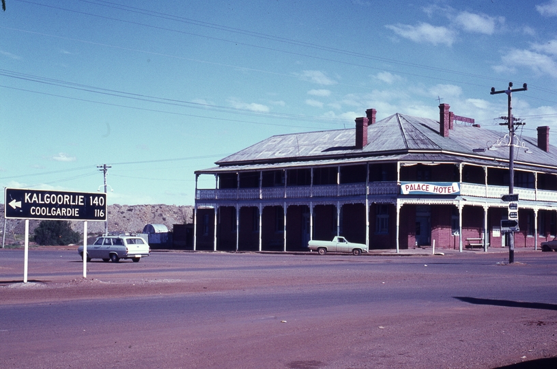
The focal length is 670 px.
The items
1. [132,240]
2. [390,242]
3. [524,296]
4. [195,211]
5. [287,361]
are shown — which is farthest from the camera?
[195,211]

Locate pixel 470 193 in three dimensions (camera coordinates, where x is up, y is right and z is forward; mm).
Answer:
(-576, 12978, 45031)

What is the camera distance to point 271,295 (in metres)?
16.4

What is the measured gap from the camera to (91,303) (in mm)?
14852

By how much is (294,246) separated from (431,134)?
44.7 feet

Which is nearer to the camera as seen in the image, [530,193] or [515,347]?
[515,347]

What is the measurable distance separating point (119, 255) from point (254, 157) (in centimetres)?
2339

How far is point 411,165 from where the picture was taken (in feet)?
153

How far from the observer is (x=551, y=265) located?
96.6 ft

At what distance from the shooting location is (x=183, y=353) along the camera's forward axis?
865cm

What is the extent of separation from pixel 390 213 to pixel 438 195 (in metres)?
4.12

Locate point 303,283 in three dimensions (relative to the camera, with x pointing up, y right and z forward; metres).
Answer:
(-3.02, 0.76, 20.39)

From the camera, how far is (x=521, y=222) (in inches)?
2050

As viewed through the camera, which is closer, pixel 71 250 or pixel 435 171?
pixel 435 171

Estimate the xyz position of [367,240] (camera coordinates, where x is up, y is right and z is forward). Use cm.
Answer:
(-377, 603, 4512)

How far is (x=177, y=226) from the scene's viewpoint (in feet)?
204

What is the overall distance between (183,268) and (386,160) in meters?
19.7

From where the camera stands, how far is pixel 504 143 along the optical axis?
54.0 metres

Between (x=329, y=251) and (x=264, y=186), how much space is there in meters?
11.8

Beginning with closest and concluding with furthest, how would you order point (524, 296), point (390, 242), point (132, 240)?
point (524, 296), point (132, 240), point (390, 242)

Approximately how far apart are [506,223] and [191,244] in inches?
1415

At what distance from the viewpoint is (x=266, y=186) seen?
54469mm
